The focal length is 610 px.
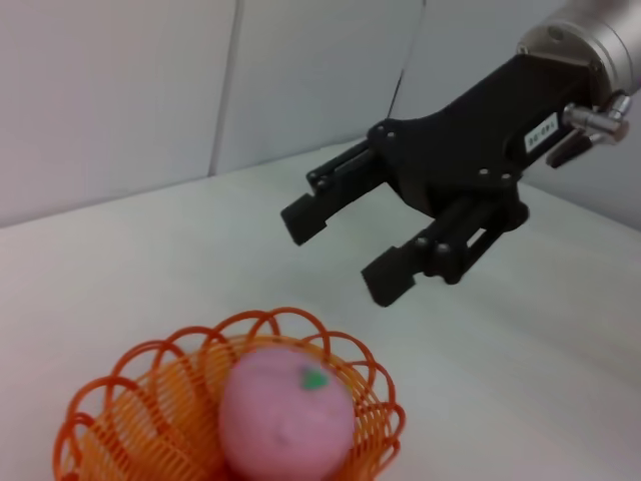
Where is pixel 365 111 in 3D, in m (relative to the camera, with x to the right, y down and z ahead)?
(0.066, -0.170, 0.787)

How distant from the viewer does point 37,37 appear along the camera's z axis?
0.38 metres

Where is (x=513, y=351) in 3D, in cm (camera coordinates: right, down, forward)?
(14.3, 7.7, 44.0)

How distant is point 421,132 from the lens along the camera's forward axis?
0.27m

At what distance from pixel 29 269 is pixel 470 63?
0.62m

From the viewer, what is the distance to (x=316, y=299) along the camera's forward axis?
437 mm

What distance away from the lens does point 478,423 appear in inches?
14.25

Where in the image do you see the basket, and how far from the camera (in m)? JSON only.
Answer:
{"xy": [119, 421], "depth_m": 0.251}

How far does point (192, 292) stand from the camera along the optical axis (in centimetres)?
40.8

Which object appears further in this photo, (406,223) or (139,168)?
(406,223)

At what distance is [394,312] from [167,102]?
0.795 ft

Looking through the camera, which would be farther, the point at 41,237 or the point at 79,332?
the point at 41,237

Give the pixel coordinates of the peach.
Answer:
(285, 421)

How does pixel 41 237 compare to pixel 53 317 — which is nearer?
pixel 53 317

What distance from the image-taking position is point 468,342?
17.19 inches

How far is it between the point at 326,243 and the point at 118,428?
0.29 meters

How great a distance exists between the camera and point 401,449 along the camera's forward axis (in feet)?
1.08

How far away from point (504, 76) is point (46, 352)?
0.885 feet

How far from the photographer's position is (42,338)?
0.34 m
